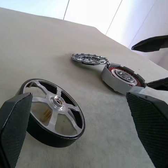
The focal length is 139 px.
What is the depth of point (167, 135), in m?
0.06
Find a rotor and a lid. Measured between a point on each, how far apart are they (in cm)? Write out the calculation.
Rotor: at (53, 112), depth ≈ 13.2 cm
Lid: at (88, 59), depth ≈ 31.8 cm
Difference across the image ≈ 10.8 cm
Depth difference = 31.8 - 13.2 = 18.6 cm
Total distance = √(difference across the image² + depth difference²) = √(10.8² + 18.6²) = 21.5 cm
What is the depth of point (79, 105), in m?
0.20
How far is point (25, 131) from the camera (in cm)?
8.6
